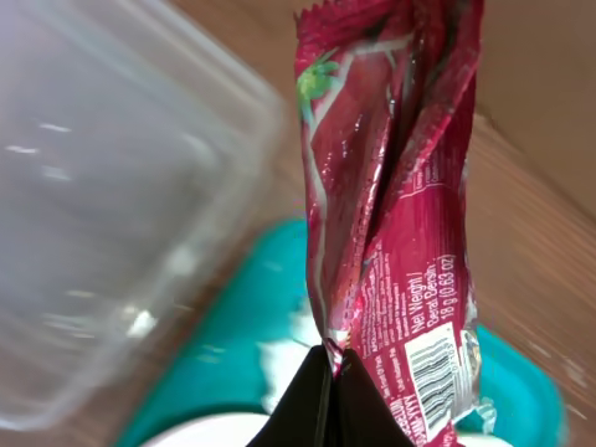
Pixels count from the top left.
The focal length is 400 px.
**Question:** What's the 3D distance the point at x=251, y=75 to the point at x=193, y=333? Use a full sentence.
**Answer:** A string stretched from the point at x=251, y=75 to the point at x=193, y=333 would measure 19.6 cm.

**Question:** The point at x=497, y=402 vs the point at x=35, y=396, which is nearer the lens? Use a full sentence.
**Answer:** When the point at x=497, y=402 and the point at x=35, y=396 are compared by distance to the camera, the closer is the point at x=35, y=396.

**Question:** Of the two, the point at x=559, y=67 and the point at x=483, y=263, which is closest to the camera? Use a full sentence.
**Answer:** Of the point at x=559, y=67 and the point at x=483, y=263, the camera is closer to the point at x=559, y=67.

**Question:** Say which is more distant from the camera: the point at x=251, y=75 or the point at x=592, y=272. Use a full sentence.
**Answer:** Comparing the point at x=251, y=75 with the point at x=592, y=272, the object at greater depth is the point at x=592, y=272.

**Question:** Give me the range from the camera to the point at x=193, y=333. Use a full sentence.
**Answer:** The point at x=193, y=333 appears at a camera distance of 28.3 cm.

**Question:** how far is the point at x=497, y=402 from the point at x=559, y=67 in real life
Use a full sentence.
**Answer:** The point at x=497, y=402 lies at a distance from the point at x=559, y=67 of about 27.1 cm.

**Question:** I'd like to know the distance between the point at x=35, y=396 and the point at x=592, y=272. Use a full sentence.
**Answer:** distance from the point at x=35, y=396 to the point at x=592, y=272 is roughly 46.8 cm

